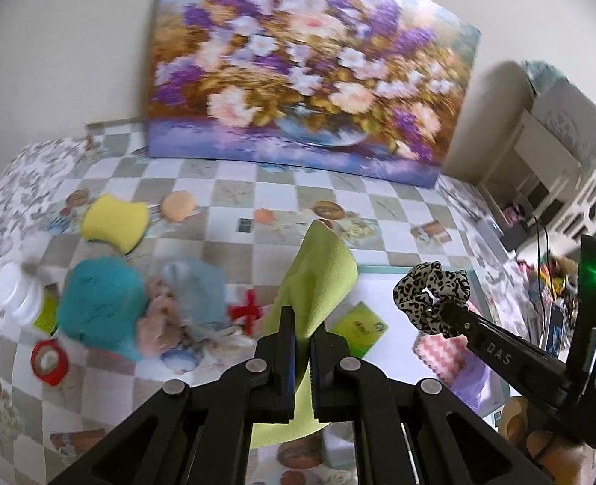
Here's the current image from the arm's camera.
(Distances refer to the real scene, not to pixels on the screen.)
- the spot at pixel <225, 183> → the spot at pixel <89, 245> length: 9 in
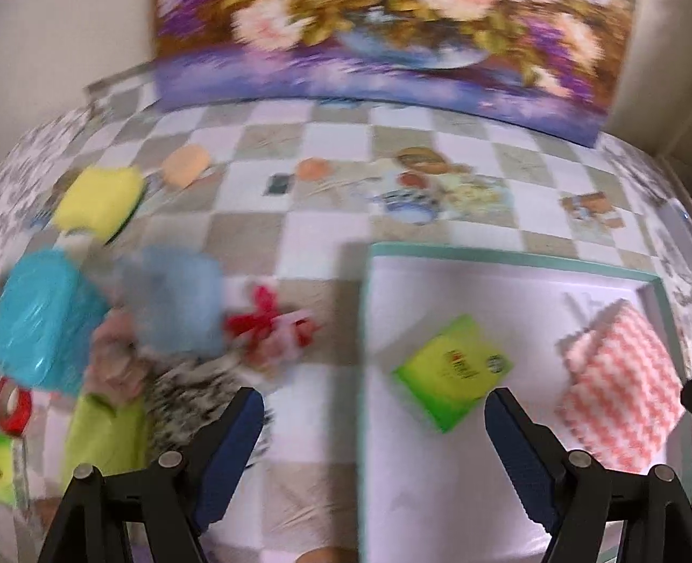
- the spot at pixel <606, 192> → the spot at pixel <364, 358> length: 14 in
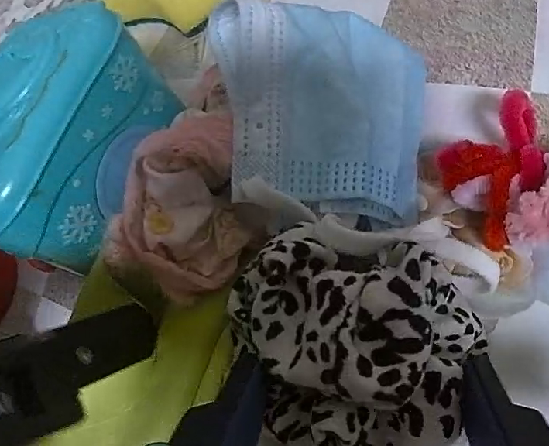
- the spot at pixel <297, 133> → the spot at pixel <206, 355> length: 3 in
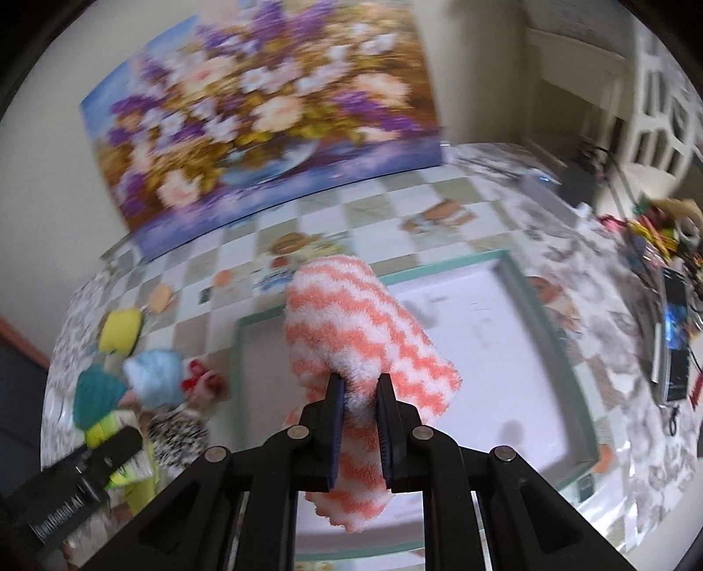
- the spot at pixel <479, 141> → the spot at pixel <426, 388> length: 22 in
